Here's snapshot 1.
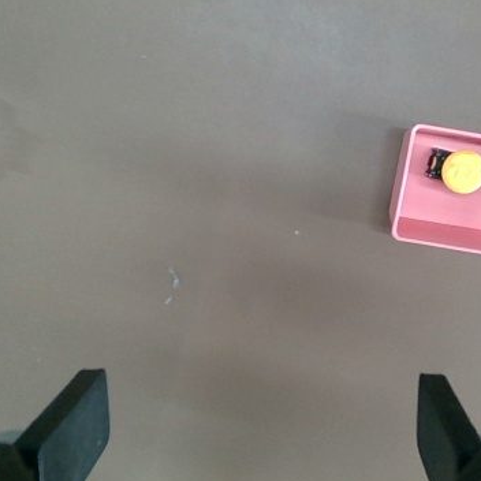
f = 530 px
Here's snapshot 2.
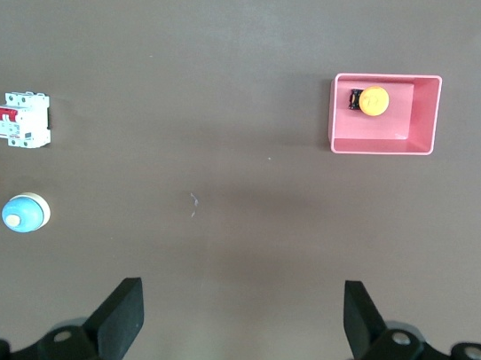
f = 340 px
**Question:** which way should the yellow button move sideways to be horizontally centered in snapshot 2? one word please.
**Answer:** left

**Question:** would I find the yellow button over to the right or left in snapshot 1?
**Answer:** right

